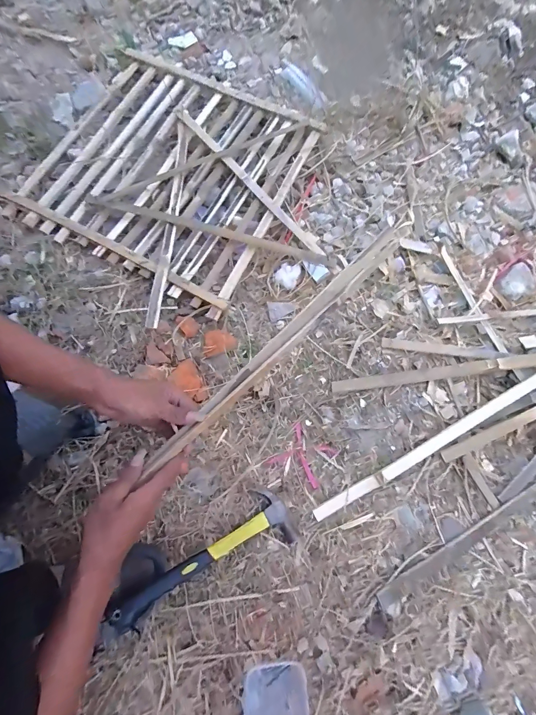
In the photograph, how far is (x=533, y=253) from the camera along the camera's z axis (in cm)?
69.5

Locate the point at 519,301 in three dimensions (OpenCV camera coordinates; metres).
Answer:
(0.517, -0.116, 0.670)

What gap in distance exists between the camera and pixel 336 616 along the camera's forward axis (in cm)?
48.0

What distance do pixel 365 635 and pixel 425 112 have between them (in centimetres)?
103.2

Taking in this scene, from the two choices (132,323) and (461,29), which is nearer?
(132,323)

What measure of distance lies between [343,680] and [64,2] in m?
1.53

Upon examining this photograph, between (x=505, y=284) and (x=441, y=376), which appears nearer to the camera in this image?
(x=441, y=376)

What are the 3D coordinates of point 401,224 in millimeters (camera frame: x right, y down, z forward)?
(281, -280, 686)

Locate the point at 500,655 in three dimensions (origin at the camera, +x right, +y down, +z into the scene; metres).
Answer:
(0.339, 0.434, 0.475)

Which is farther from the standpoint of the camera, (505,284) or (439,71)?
(439,71)

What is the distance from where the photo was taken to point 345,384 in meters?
0.60

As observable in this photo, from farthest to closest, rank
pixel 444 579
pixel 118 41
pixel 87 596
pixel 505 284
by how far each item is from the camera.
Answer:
1. pixel 118 41
2. pixel 505 284
3. pixel 444 579
4. pixel 87 596

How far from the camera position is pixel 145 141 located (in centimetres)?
70.6

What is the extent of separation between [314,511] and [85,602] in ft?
1.04

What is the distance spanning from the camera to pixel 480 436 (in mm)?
566

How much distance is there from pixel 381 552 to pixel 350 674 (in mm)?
161

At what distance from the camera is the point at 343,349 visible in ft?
2.05

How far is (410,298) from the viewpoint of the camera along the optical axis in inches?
26.37

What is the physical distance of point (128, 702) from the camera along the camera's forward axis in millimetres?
432

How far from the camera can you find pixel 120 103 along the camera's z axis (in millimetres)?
733

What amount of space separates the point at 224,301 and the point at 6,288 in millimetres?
397

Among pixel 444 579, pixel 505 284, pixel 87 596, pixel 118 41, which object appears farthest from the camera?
pixel 118 41

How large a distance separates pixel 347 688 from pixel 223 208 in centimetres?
82.9
